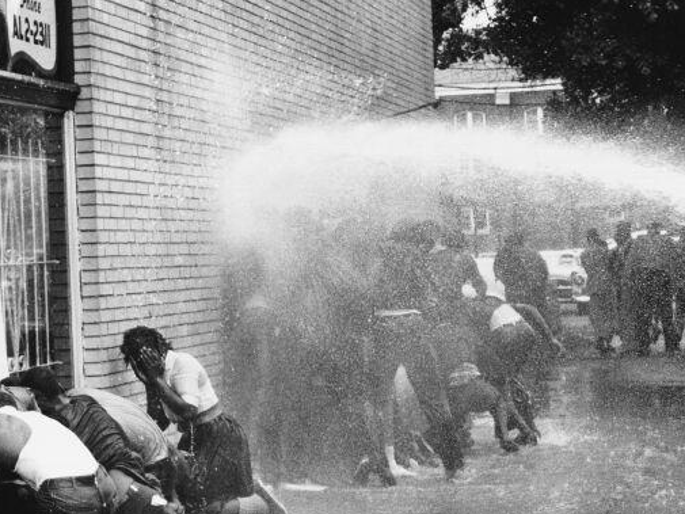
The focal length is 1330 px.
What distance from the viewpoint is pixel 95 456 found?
258 inches

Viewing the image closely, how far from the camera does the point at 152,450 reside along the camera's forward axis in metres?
7.18

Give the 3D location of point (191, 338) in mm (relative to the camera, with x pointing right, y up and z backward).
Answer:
(-1097, -593, -9619)

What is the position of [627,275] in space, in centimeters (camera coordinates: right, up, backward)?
(383, -26, -1809)

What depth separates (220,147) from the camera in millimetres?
10360

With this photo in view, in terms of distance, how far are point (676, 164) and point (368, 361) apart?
12688mm

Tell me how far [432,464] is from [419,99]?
7615mm

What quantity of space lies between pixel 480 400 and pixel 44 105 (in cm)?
437

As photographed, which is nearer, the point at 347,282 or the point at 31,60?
the point at 31,60

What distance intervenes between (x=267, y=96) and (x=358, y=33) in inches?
120

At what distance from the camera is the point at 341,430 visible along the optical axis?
31.5 feet

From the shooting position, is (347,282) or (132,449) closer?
(132,449)

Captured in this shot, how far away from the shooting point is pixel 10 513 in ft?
20.5

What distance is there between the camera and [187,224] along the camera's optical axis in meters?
9.66

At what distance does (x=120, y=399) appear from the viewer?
7.24m

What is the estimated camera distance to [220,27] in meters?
10.3

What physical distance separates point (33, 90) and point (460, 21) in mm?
19712

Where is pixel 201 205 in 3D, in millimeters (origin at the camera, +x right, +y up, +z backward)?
(-1059, 387, -9930)

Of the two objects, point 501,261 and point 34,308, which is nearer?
point 34,308

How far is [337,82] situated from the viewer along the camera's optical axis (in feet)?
43.8

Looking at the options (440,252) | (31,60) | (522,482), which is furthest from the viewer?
(440,252)

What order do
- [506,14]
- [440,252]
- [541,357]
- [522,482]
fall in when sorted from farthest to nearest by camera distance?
1. [506,14]
2. [541,357]
3. [440,252]
4. [522,482]

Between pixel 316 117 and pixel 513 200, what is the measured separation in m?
18.0
